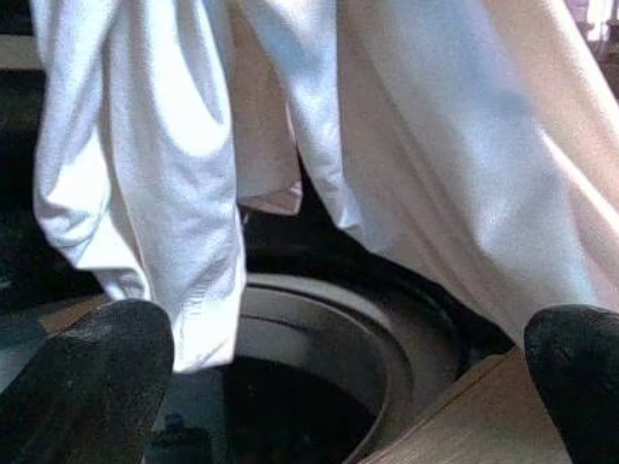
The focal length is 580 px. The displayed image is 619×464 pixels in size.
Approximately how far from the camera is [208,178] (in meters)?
0.23

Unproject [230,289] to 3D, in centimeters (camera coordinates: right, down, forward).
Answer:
(-3.7, 2.8, 27.0)

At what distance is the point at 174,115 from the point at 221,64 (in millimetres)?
26

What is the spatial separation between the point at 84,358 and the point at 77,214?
6.45 inches

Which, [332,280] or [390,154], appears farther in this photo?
[332,280]

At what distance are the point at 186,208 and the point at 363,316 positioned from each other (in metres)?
0.30

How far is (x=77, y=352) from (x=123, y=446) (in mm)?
16

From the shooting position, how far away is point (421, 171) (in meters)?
0.21

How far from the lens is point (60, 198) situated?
217mm

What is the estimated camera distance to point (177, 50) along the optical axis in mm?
206

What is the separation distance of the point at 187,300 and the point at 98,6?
126 millimetres

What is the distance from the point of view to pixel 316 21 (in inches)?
8.10

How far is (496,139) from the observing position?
7.07 inches

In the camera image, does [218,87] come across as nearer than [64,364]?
No

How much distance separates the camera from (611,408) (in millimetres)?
77

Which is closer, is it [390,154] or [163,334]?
[163,334]

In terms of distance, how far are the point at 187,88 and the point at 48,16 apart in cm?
5.0

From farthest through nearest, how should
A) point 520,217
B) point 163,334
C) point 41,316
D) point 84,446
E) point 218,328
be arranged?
point 41,316 > point 218,328 > point 520,217 > point 163,334 > point 84,446

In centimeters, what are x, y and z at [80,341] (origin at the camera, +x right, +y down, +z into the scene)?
(-3.1, 1.5, 7.7)

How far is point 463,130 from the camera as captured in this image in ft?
0.60

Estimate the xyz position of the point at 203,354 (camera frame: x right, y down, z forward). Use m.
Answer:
(-0.051, 0.059, 0.272)

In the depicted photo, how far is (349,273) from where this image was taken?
21.70 inches

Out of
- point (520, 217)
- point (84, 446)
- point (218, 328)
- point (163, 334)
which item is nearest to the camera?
point (84, 446)
